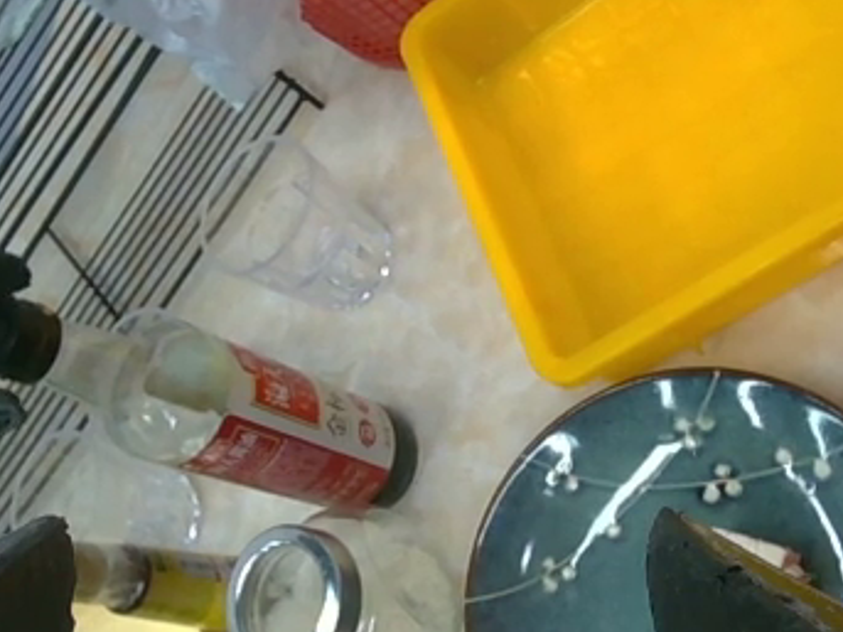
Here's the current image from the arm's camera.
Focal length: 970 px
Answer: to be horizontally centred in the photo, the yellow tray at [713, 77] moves left.
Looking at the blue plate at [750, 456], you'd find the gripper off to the left in this shot.
